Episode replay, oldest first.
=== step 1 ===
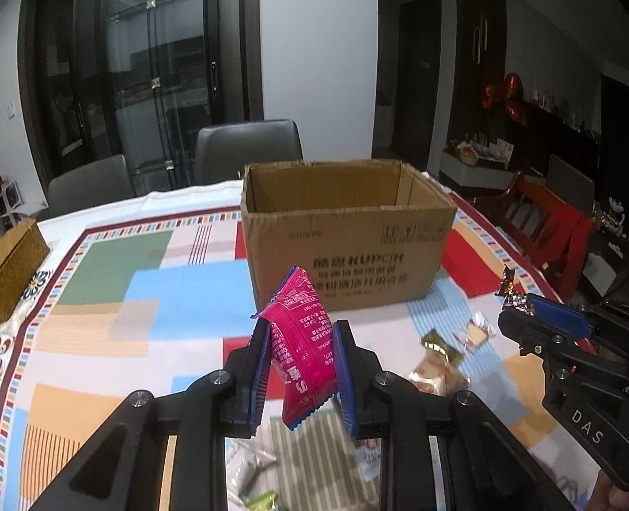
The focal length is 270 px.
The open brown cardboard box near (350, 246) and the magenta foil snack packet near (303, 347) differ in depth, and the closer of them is the magenta foil snack packet.
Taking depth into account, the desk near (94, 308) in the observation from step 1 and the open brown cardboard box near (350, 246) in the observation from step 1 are 0.4 m apart.
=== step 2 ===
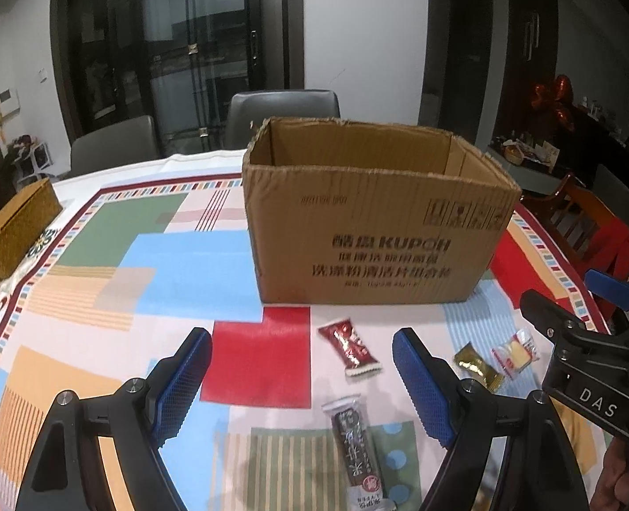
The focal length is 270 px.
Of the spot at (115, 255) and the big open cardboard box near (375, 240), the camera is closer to the big open cardboard box near (375, 240).
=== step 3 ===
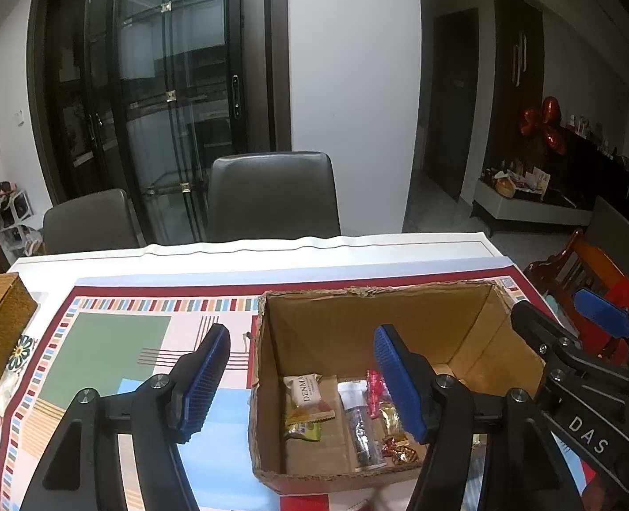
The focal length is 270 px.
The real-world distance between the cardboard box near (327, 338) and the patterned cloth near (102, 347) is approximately 0.4 m.
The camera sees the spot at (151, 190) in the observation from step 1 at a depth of 1.4 m.
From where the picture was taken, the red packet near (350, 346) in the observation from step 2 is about 0.2 m away.
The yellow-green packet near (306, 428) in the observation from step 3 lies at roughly 0.2 m from the camera.
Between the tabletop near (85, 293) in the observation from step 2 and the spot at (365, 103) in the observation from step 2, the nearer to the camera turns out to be the tabletop near (85, 293) in the observation from step 2.
